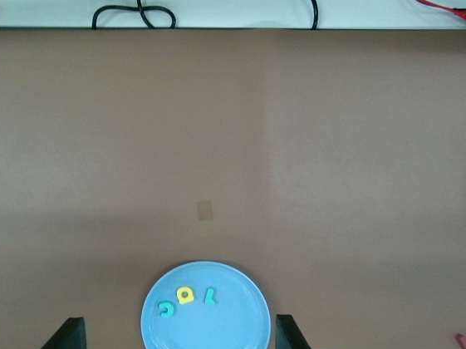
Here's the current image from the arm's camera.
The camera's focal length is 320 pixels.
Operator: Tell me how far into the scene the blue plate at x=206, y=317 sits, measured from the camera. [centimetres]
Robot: 50.6 centimetres.
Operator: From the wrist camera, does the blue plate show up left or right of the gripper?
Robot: Right.
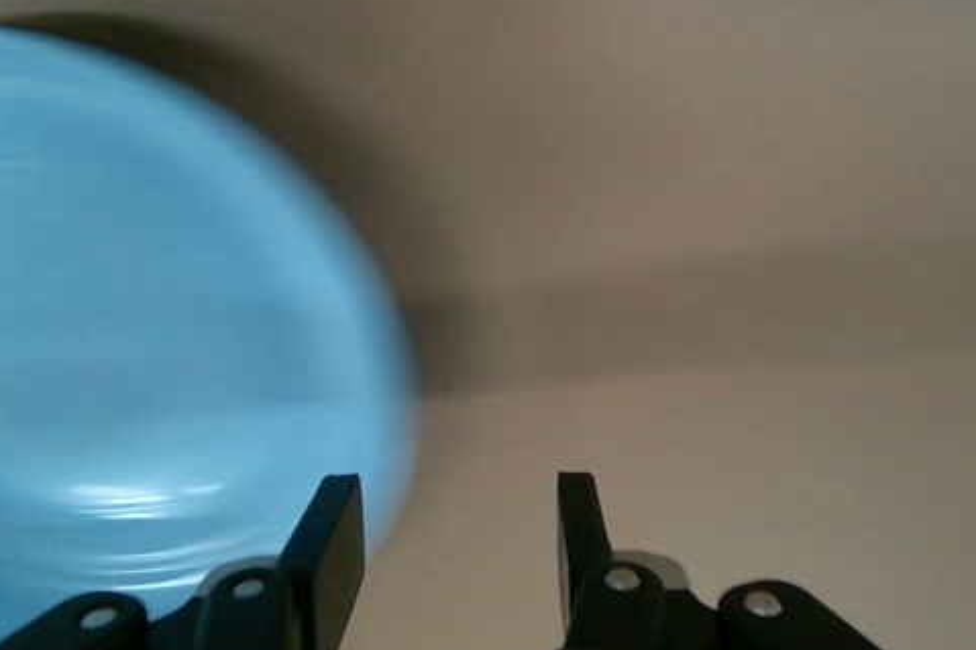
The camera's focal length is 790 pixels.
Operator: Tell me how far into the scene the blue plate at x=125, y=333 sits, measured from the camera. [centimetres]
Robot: 22.1 centimetres.
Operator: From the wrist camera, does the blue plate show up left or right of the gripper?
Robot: Left.
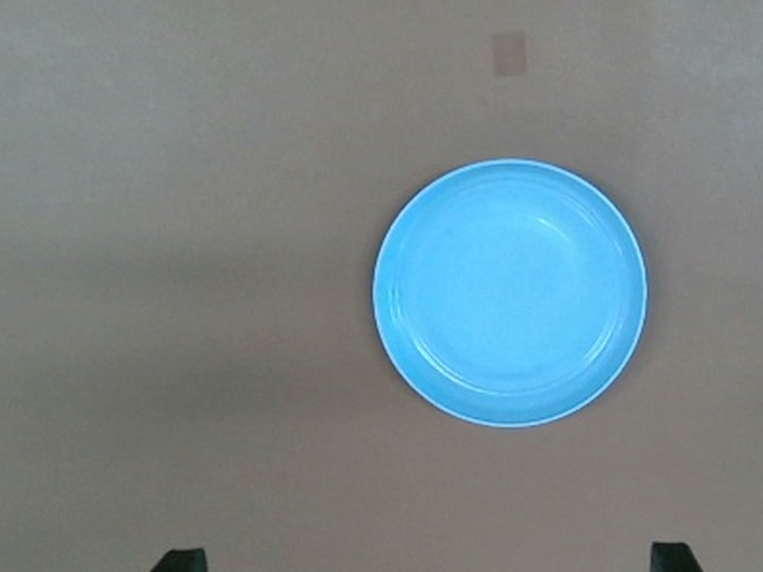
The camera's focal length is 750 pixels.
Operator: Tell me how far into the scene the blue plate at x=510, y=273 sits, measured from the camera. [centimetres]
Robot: 55.7 centimetres.
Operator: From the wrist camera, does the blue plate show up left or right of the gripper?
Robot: Right.
